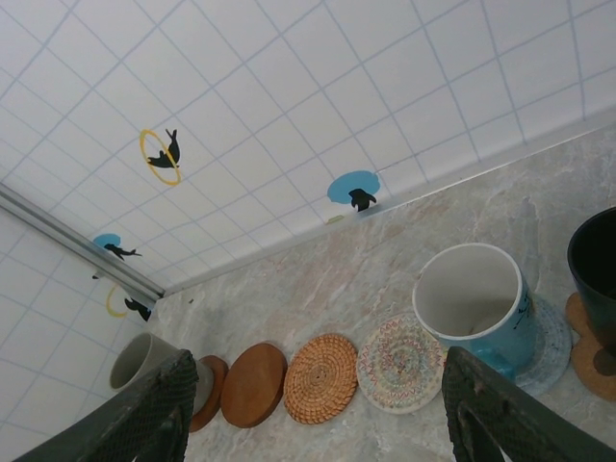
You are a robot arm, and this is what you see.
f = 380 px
Euclidean distance to the gripper's fingertips: which is larger, that of the brown coaster seen at (321, 377) or that of the dark cup seen at (591, 254)? Name the object.
A) the brown coaster B) the dark cup
A
Will a move to the left bring the gripper farther from the blue-grey coaster seen at (535, 379)?
A) No B) Yes
B
To reach the blue-grey coaster seen at (535, 379) in this image, which way should the dark cup seen at (591, 254) go vertically?
A) down B) up
A
